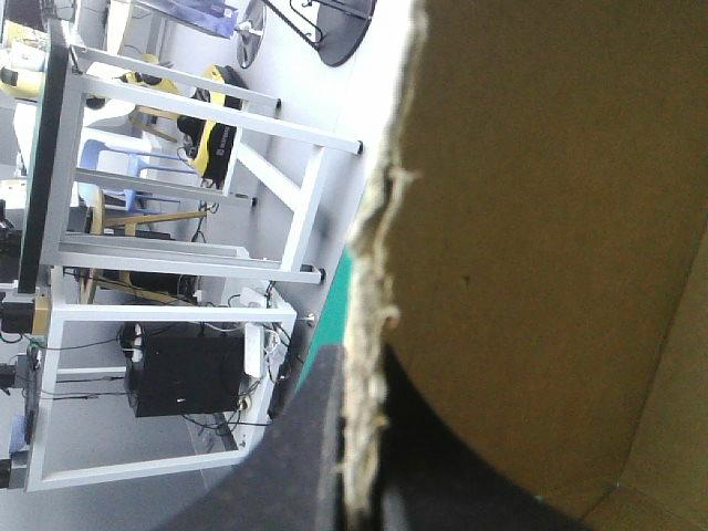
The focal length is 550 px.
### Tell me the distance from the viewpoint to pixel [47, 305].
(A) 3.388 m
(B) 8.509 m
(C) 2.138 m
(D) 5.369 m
(C)

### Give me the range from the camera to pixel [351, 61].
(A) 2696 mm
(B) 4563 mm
(A)

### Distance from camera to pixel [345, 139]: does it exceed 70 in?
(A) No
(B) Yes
(B)

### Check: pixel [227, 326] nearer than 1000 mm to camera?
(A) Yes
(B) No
(B)

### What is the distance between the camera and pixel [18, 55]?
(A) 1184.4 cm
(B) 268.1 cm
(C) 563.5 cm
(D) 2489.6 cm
(B)

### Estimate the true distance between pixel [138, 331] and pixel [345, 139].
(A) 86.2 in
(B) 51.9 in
(B)

